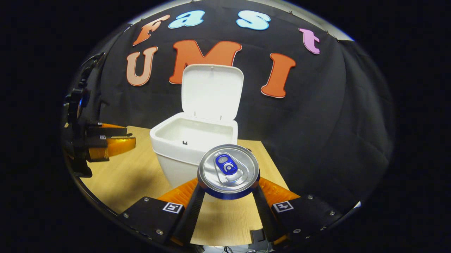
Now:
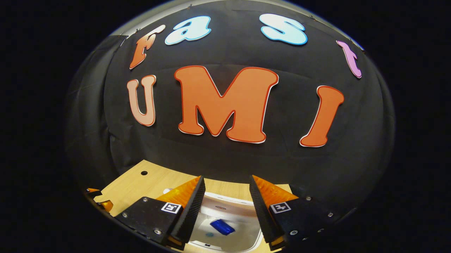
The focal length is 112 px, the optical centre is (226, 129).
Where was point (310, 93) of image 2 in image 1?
[265, 57]
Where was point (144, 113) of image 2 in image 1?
[140, 75]
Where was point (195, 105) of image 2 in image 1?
[185, 63]
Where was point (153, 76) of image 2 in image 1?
[156, 47]
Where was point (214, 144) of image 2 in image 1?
hidden
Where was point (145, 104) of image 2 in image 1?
[143, 68]
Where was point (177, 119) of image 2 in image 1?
[169, 74]
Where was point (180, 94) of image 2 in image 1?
[175, 56]
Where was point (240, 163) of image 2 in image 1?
hidden
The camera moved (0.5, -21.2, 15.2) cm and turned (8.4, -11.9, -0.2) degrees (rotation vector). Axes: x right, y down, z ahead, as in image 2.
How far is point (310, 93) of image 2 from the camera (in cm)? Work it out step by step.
In image 1: (265, 57)
Lens distortion: too large to triangulate
Estimated depth: about 28.2 cm
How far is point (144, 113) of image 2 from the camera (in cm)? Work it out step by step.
In image 1: (140, 75)
Lens distortion: too large to triangulate
Estimated depth: about 47.0 cm
